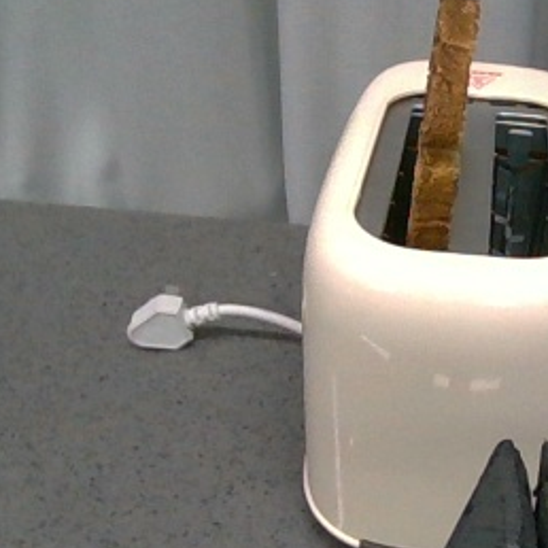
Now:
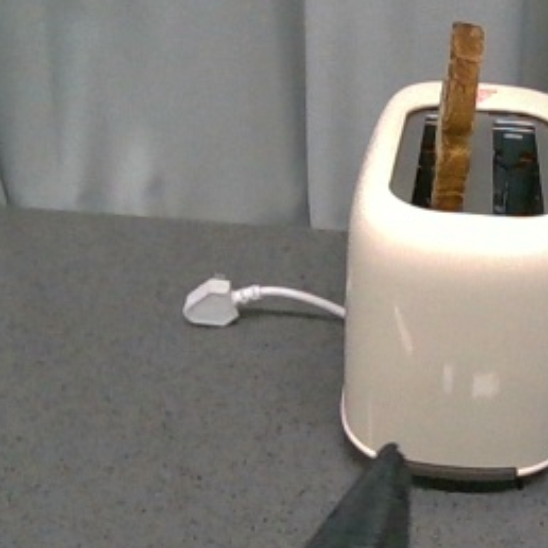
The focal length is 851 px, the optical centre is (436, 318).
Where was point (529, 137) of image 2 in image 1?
[541, 133]
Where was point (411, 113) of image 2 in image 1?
[392, 104]
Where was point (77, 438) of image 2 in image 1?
out of view
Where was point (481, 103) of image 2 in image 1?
[481, 90]
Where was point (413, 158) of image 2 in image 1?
[392, 163]
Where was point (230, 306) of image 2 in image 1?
[182, 328]
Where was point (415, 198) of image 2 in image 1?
[389, 226]
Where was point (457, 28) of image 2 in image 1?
[446, 2]
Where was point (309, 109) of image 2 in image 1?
[283, 87]
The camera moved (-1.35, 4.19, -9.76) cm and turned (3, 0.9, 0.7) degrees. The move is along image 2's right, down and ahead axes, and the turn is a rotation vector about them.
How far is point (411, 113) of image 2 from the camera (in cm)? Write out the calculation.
Match in image 1: (392, 104)
Lens distortion: small
With the camera's turn undone = (392, 104) rotated by (-3, -0.9, -0.7) degrees = (377, 151)
Disparity in y = 151 − 113 = 38 px
Pixels from centre = 151 − 318 = -167 px
Depth = (focal length × move down − pixels from centre × move ahead) ÷ disparity = (851 × 4.19 − (-167) × (-9.76)) ÷ 38 = (3565.69 − 1629.92) ÷ 38 = 1935.77 ÷ 38 = 50.9 cm
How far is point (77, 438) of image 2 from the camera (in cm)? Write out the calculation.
Match in image 1: out of view, so can't triangulate
Estimated depth ≈ 50.3 cm
